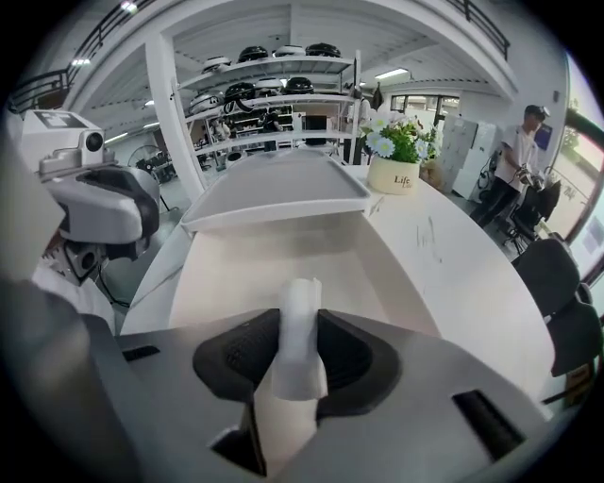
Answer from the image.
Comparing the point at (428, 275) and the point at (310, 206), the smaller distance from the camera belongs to the point at (310, 206).
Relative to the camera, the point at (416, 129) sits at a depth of 18 centimetres.
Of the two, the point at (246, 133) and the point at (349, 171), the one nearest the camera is the point at (349, 171).
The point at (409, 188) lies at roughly 28 centimetres from the camera.
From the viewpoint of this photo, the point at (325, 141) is 230 centimetres away.
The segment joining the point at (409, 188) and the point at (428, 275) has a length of 23 centimetres.
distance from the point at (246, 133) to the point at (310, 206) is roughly 695 centimetres
